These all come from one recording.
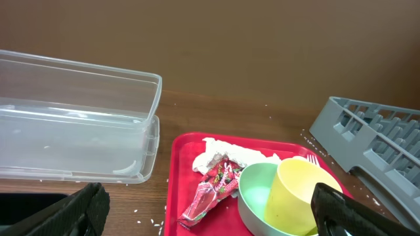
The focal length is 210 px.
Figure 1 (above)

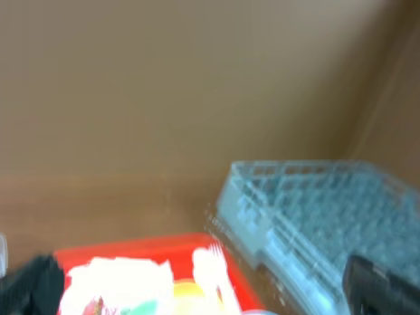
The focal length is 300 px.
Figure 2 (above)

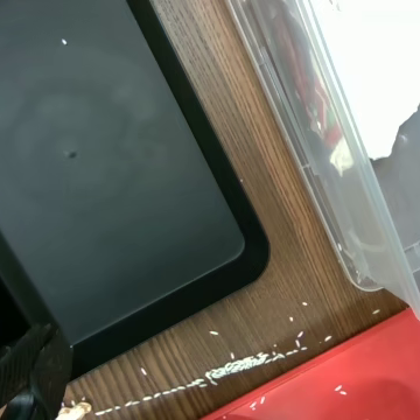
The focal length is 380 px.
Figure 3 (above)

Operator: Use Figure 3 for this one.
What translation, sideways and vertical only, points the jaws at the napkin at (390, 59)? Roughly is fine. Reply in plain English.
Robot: It needs 11 cm to the right and 5 cm up.
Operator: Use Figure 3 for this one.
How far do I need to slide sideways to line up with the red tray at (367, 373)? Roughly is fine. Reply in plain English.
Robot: Best guess: 10 cm to the right.
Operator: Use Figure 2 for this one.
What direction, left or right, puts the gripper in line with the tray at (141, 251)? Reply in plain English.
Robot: Going by the photo, left.
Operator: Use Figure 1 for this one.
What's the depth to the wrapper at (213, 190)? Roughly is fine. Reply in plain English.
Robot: Estimated at 30 cm.
